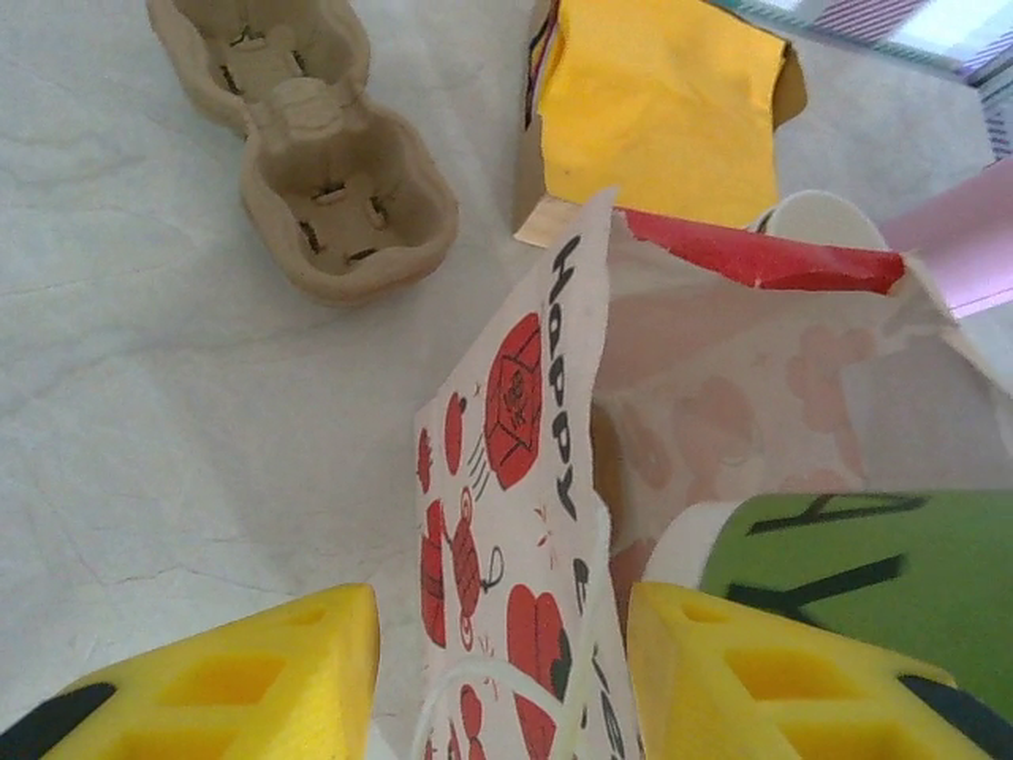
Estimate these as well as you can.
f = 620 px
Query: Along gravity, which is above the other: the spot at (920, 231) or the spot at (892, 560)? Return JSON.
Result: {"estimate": "spot at (892, 560)"}
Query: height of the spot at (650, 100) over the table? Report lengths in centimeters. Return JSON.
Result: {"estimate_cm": 4.6}
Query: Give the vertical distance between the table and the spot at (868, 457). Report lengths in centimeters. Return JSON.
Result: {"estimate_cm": 20.7}
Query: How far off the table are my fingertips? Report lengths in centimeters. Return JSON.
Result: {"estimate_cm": 27.1}
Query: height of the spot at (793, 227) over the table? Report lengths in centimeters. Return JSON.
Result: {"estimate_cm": 14.2}
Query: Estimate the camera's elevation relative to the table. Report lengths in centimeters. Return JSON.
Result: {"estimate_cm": 36.4}
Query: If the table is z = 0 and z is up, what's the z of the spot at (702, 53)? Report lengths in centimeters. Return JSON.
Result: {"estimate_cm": 5.1}
